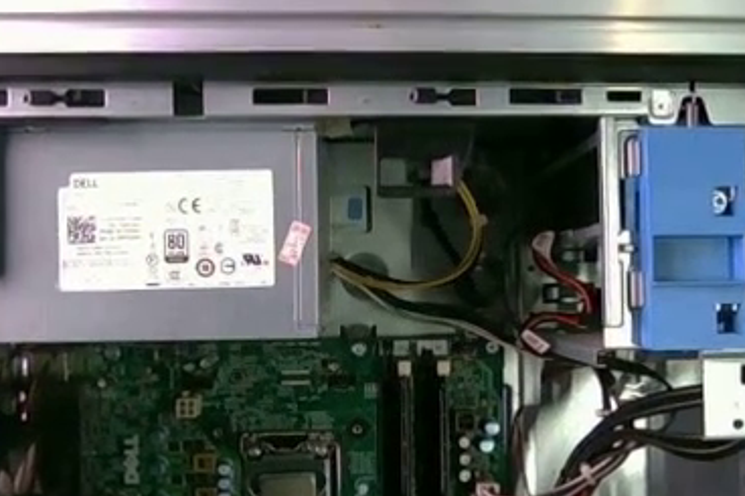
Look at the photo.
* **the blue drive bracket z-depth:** 29.1 centimeters
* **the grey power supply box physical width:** 7.9 centimeters
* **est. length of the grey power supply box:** 11.2 centimeters
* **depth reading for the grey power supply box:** 29.1 centimeters
